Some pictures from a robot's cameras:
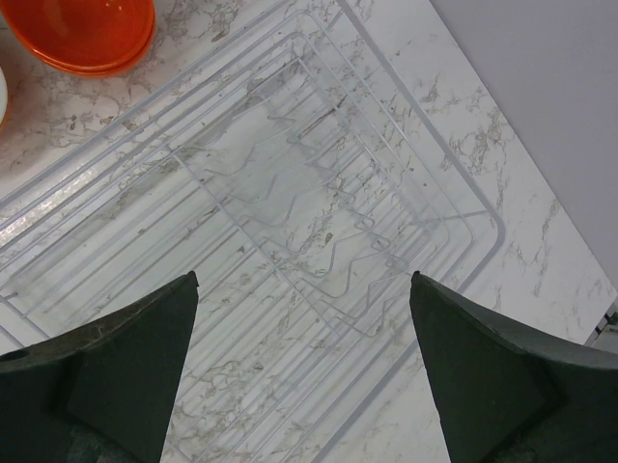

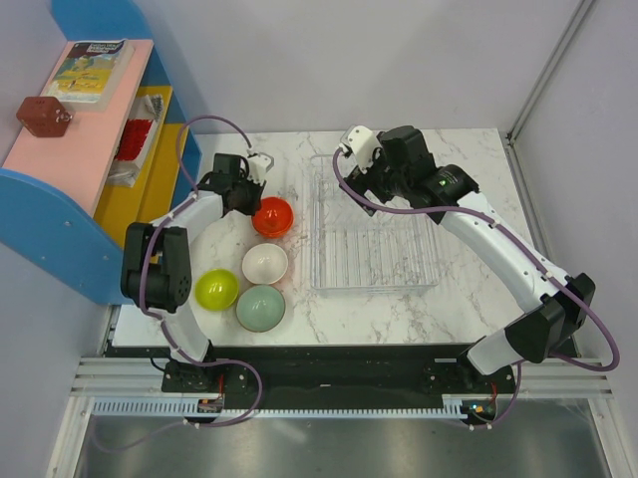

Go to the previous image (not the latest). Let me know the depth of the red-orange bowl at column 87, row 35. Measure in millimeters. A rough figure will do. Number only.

336

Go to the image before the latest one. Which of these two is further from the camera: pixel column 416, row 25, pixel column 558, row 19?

pixel column 416, row 25

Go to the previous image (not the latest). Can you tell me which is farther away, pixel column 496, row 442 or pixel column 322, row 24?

pixel column 322, row 24

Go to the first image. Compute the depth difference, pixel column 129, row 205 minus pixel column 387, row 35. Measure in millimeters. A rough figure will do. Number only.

-102

